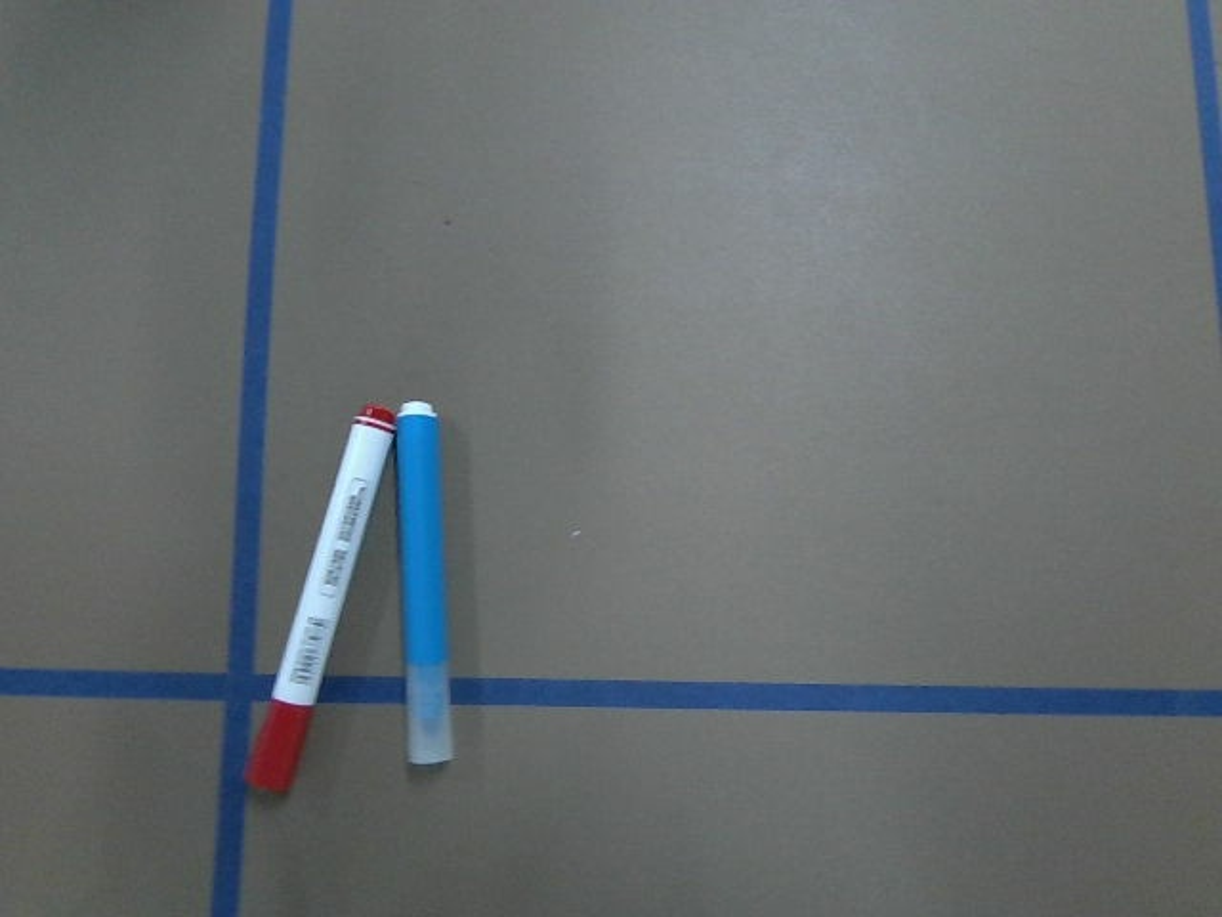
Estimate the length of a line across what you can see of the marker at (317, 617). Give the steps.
Physical size: about 14.2 cm
Edges: (265, 788), (381, 408)
Size in pixels = sqrt((381 - 265)^2 + (788 - 408)^2) = 397 px
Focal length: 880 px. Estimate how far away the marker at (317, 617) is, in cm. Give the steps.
Distance = focal length * physical size / size in pixels = 880 * 14.2 / 397 = 31.5 cm
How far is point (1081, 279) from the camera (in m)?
0.363
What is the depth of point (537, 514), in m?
0.342
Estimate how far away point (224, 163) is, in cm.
36.1
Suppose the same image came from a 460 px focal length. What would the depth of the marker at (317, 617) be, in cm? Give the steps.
Distance = focal length * physical size / size in pixels = 460 * 14.2 / 397 = 16.5 cm
